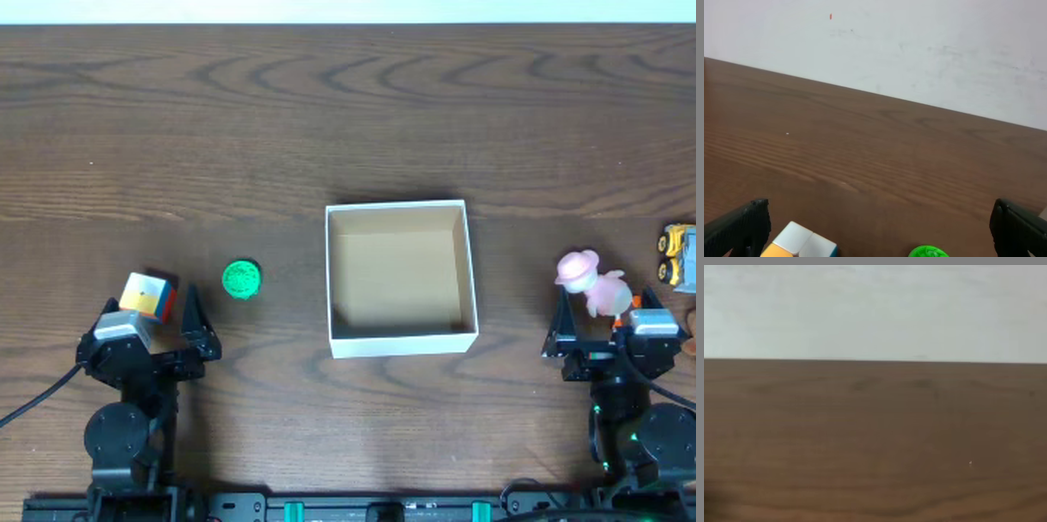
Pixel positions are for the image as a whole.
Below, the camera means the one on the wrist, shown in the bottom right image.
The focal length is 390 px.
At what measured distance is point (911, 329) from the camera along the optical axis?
58.8 cm

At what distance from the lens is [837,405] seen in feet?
1.62

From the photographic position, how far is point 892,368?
1.952ft

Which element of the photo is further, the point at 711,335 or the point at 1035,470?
the point at 711,335

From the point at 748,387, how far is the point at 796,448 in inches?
6.38

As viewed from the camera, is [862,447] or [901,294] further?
[901,294]

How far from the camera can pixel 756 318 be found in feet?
1.88

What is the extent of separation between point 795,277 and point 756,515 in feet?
1.15

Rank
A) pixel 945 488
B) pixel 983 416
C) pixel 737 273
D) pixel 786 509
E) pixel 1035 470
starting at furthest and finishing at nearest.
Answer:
pixel 737 273 > pixel 983 416 > pixel 1035 470 > pixel 945 488 > pixel 786 509

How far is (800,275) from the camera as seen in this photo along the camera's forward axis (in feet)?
1.79

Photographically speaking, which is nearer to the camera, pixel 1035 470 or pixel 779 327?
pixel 1035 470

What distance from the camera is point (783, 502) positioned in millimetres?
337

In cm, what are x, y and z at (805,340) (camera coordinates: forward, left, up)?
(59.2, 10.7, 8.0)

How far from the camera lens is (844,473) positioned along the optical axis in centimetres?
37.7

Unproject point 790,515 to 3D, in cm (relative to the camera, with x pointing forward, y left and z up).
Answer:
(32.3, 7.3, -10.4)

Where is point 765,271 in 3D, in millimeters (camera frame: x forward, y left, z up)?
(542, 154, 170)

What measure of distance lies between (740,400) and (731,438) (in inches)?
3.35

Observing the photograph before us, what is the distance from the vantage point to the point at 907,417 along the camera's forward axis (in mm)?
473

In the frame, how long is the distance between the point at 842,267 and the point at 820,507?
34.3 centimetres

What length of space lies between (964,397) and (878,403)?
0.12 metres

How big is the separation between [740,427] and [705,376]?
0.503ft

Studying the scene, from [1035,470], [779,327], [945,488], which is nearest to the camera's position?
[945,488]

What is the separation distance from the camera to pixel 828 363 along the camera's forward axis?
60.4 centimetres
